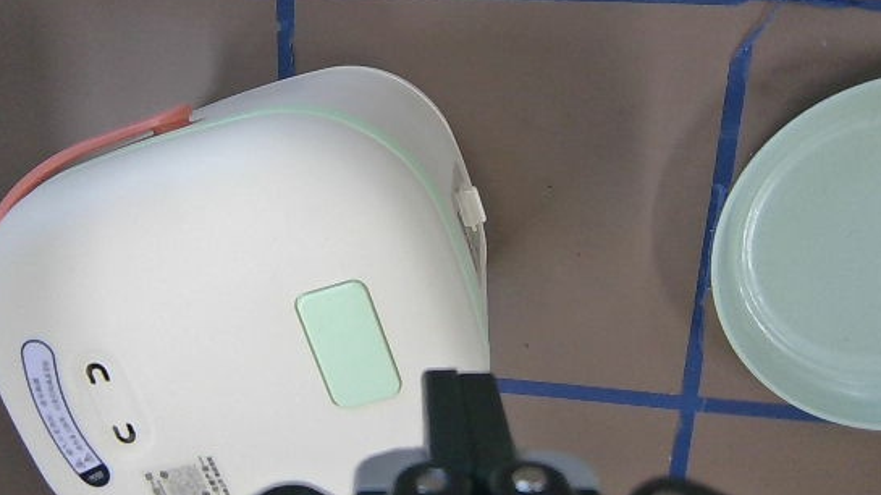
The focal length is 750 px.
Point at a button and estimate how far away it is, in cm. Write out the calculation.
Pixel: (346, 340)
Opposite edges: (328, 288), (370, 402)
Size in pixels = √((370 - 328)² + (402 - 288)²) = 121 px
Real size ≈ 4.4 cm
Depth = focal length × real size / size in pixels = 750 × 4.4 / 121 = 27.3 cm
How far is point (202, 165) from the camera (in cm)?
25.5
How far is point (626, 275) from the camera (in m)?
0.43
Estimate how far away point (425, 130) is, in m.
0.33
